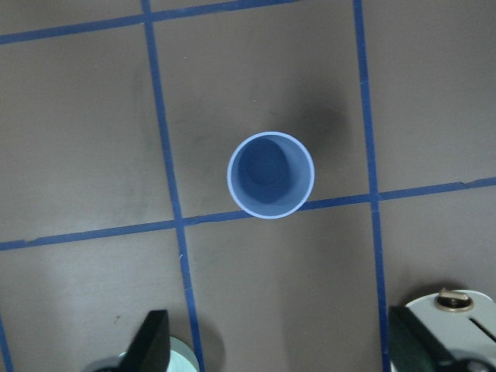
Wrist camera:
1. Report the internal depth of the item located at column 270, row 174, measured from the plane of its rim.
about 10.3 cm
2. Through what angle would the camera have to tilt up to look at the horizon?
about 82°
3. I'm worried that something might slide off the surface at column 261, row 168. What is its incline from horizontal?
about 0°
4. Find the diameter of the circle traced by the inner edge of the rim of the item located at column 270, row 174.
about 7.3 cm
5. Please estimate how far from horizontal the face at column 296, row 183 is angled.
about 85°
